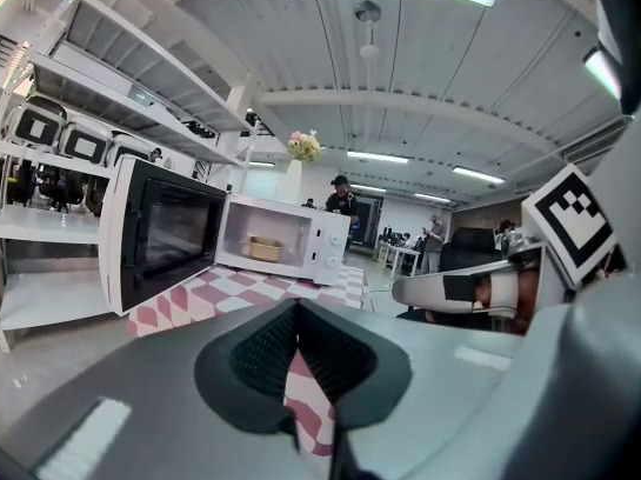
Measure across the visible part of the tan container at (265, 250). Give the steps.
Physical span ≈ 9.6 cm
Edge pixels: (250, 247), (280, 251)
Apparent span = √((280 − 250)² + (251 − 247)²) = 30 px
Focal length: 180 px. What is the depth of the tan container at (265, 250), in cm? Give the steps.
Distance from the camera = focal length × physical span ÷ apparent span = 180 × 9.6 ÷ 30 = 57.6 cm
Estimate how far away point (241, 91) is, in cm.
209.7
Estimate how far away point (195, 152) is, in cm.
155.9
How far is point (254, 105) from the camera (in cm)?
264.4
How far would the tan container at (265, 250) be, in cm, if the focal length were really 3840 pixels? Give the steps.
Distance from the camera = focal length × physical span ÷ apparent span = 3840 × 9.6 ÷ 30 = 1228.8 cm
